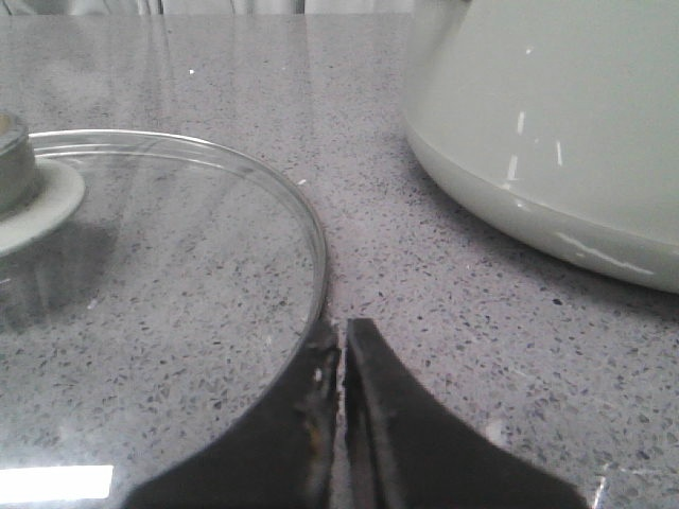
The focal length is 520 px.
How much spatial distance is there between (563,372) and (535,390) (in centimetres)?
1.4

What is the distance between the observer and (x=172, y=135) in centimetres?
32.0

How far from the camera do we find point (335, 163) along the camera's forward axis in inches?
11.66

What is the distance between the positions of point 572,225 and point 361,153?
0.149m

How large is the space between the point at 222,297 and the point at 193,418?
0.176ft

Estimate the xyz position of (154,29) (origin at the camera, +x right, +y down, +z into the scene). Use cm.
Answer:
(-18.8, -20.6, 53.3)

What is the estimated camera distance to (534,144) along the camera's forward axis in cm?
17.7

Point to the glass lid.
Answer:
(159, 276)

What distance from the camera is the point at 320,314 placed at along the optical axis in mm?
194

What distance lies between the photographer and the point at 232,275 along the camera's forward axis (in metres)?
0.213

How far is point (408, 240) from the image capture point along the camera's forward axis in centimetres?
23.4

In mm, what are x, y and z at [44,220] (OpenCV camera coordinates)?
(-101, -5, 180)

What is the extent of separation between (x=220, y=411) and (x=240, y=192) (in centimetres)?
13.3

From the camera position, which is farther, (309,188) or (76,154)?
(76,154)

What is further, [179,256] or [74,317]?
[179,256]

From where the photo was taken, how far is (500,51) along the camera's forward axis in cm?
17.7

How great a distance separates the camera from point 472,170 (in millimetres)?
199

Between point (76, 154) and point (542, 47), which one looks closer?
point (542, 47)
